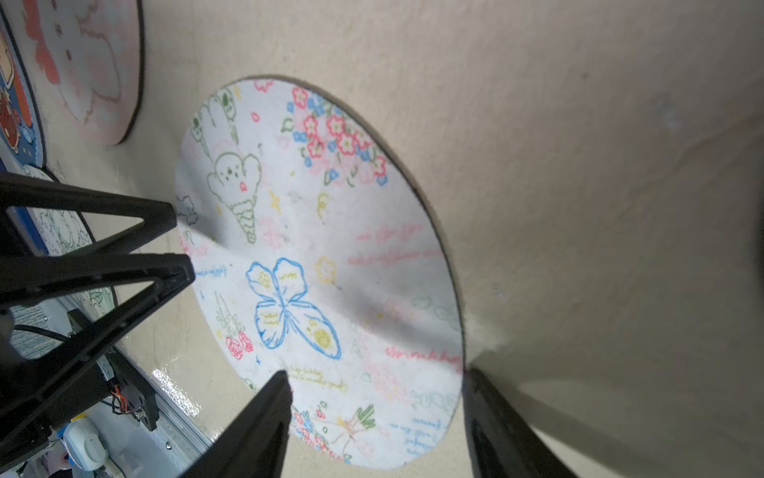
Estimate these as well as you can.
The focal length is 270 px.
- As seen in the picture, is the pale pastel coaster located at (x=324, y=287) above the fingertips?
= Yes
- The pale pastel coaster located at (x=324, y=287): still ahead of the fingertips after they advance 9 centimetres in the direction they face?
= No
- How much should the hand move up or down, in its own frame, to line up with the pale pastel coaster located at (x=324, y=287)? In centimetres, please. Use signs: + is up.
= 1.6
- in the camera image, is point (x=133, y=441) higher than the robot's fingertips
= No
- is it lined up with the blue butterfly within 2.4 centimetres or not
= No
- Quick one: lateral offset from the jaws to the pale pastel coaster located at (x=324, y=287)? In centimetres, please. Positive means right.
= -2.4
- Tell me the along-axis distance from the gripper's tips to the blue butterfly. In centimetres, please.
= 4.6
